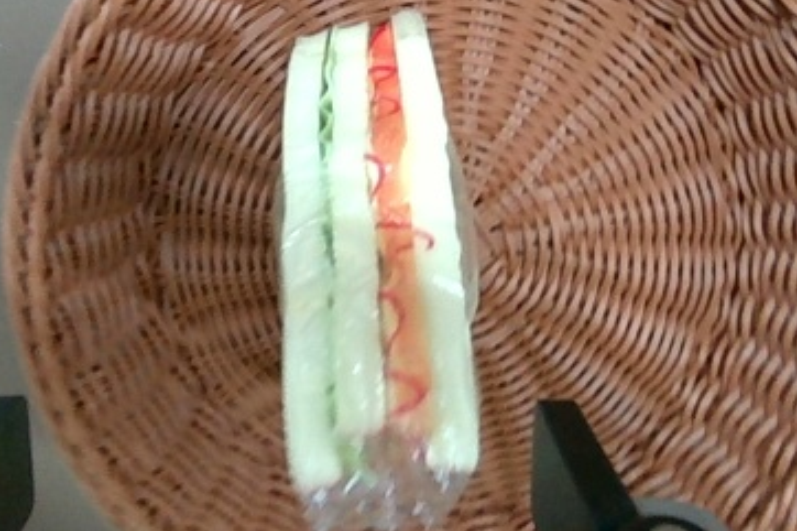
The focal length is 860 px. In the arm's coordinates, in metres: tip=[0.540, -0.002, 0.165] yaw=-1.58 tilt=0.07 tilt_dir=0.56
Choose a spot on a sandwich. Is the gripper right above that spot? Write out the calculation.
Sandwich: at (377, 252)
Going straight down, the gripper lands at: (315, 307)
Offset right in the picture ~ 0.017 m
Offset up in the picture ~ 0.013 m
Picture right, in the arm's axes = (cos(yaw), sin(yaw)) = (cos(-1.58), sin(-1.58)) = (-0.009, -1.000)
Picture up, in the arm's axes = (-sin(yaw), cos(yaw)) = (1.000, -0.009)
Move = offset right * picture right + offset up * picture up = 0.017 * (-0.009, -1.000) + 0.013 * (1.000, -0.009) = (0.013, -0.017) m
Goal = tip + move = (0.540, -0.002) + (0.013, -0.017) = (0.553, -0.019) m
Length of the move = sqrt(0.013**2 + (-0.017)**2) = 0.021 m
Lined up (within 0.02 m)? 0.021 >= 0.02, so no
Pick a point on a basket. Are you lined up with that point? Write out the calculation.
Basket: at (699, 194)
Going straight down, the gripper lands at: (315, 307)
Offset right in the picture ~ 0.133 m
Offset up in the picture ~ 0.015 m
Picture right, in the arm's axes = (cos(yaw), sin(yaw)) = (cos(-1.58), sin(-1.58)) = (-0.009, -1.000)
Picture up, in the arm's axes = (-sin(yaw), cos(yaw)) = (1.000, -0.009)
Move = offset right * picture right + offset up * picture up = 0.133 * (-0.009, -1.000) + 0.015 * (1.000, -0.009) = (0.014, -0.133) m
Goal = tip + move = (0.540, -0.002) + (0.014, -0.133) = (0.554, -0.135) m
Length of the move = sqrt(0.014**2 + (-0.133)**2) = 0.134 m
Lined up (within 0.02 m)? 0.134 >= 0.02, so no
